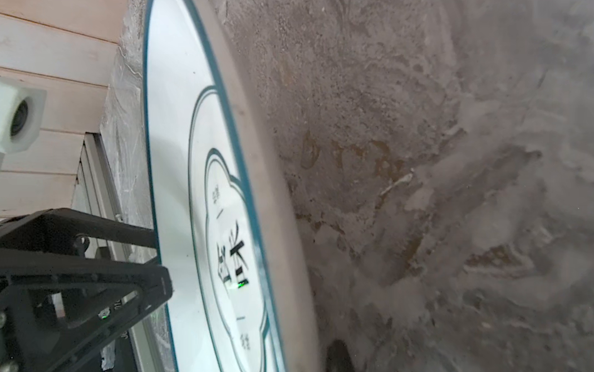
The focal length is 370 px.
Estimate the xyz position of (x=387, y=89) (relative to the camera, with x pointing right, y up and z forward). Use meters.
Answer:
(0.034, 0.034, 0.137)

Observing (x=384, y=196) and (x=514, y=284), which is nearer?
(x=514, y=284)

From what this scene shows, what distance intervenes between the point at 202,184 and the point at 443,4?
0.116 meters

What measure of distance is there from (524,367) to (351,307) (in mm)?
63

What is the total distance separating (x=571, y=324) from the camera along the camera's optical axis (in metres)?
0.092

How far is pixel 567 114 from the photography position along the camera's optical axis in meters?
0.091

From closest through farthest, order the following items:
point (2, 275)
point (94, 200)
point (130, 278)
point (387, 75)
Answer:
point (387, 75) < point (2, 275) < point (130, 278) < point (94, 200)

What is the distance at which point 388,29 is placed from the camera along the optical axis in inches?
5.38

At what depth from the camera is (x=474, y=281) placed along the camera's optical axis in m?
0.111

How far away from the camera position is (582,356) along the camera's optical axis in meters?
0.090

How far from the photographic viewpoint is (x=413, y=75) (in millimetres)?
128

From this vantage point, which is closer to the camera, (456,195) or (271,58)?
(456,195)

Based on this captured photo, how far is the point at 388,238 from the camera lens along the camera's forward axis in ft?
0.447

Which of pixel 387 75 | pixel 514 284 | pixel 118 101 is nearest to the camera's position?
pixel 514 284

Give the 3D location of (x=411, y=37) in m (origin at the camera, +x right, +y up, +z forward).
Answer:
(0.041, 0.050, 0.128)

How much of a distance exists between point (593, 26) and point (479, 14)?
0.103ft

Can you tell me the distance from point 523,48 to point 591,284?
0.060 meters

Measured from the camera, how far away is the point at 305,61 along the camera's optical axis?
6.92 inches

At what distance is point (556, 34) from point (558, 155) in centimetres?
3.0

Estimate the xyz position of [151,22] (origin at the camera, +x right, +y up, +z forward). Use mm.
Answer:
(-62, 65, 158)

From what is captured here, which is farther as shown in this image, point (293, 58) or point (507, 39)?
point (293, 58)

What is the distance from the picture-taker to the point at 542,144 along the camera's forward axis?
96mm

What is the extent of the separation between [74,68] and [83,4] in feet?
0.278
